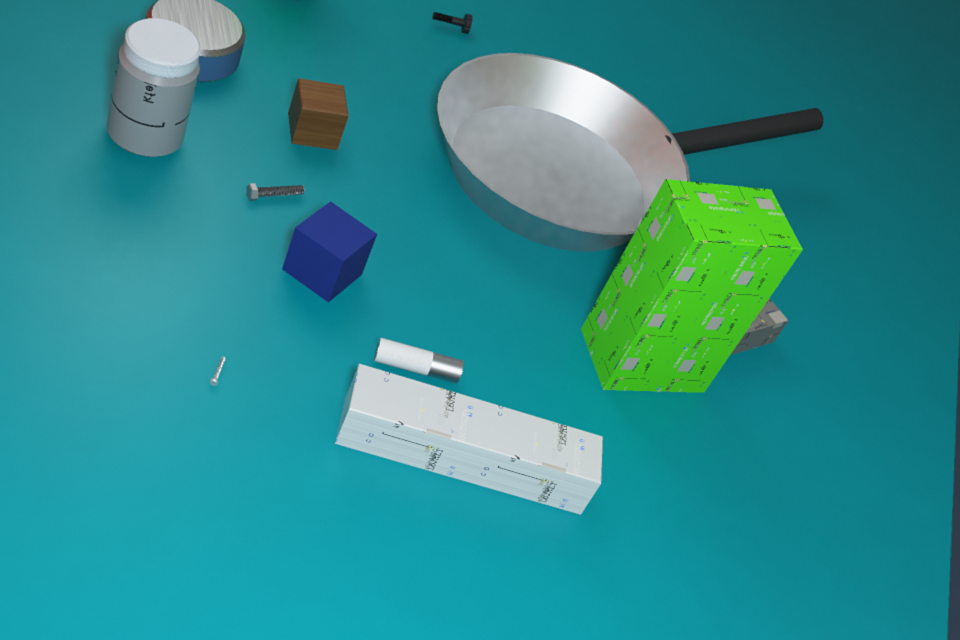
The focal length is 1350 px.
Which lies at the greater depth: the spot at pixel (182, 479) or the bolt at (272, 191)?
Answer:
the bolt at (272, 191)
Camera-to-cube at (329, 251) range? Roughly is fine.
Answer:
1001mm
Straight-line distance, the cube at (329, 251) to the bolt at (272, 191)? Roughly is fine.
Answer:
110mm
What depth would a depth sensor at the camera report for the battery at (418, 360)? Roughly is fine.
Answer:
998mm
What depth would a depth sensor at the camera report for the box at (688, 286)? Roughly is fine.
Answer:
987mm
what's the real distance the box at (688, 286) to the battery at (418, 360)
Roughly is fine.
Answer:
206mm
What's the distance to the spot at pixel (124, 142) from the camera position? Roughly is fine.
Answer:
1058mm
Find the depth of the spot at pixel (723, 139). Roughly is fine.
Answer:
1274mm
